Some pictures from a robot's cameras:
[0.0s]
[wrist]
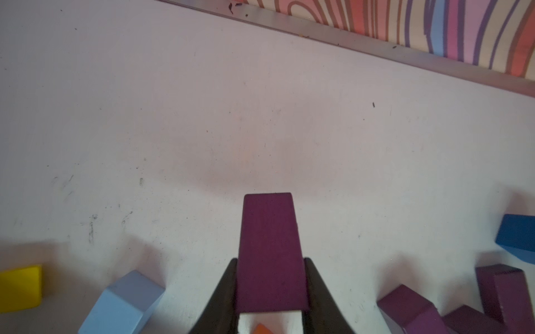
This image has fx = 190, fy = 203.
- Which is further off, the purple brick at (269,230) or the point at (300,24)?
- the point at (300,24)
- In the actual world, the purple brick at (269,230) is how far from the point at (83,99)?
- roughly 20.0cm
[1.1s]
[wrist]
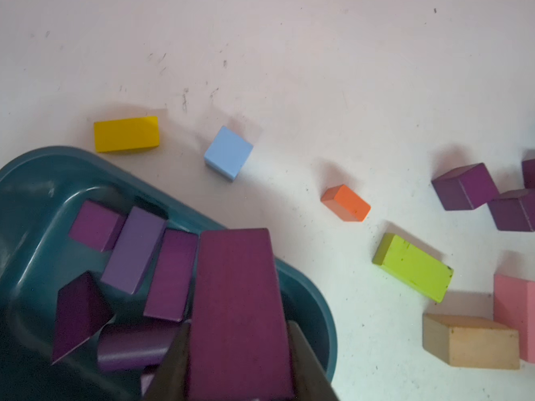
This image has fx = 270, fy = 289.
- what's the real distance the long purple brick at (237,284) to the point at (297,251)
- roughly 15.8cm
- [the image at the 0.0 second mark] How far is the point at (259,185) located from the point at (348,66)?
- roughly 14.5cm
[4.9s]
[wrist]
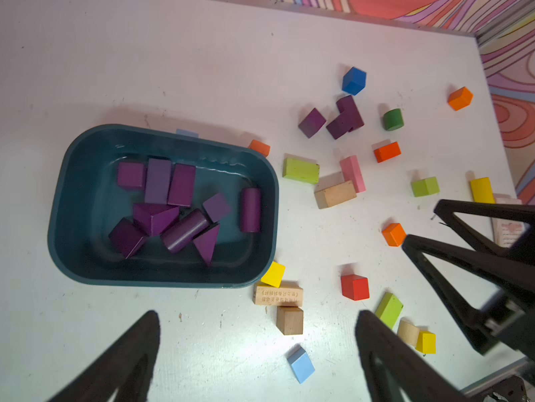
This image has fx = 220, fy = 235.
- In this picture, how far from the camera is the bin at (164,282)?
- roughly 23.9cm
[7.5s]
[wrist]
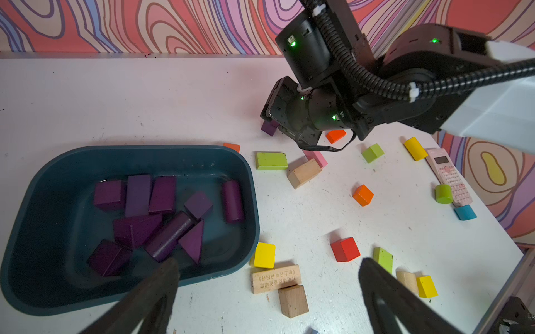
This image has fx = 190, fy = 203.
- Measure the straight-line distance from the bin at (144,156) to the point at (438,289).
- roughly 55.8cm
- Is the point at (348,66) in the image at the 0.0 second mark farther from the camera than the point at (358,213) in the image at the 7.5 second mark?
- no
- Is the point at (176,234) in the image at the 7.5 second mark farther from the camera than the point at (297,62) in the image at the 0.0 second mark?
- yes
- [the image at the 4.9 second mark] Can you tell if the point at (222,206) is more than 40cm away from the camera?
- no
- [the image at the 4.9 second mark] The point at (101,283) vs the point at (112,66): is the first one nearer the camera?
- yes
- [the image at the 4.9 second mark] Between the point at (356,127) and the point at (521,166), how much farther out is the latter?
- roughly 14.9cm
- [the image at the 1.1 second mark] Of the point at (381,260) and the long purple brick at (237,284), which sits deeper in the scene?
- the point at (381,260)
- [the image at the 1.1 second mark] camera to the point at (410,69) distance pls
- roughly 28.2cm
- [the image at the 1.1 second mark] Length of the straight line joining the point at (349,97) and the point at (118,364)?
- roughly 28.6cm
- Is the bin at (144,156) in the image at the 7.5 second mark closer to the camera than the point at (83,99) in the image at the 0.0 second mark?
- no
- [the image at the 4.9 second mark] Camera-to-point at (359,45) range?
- roughly 47.1cm
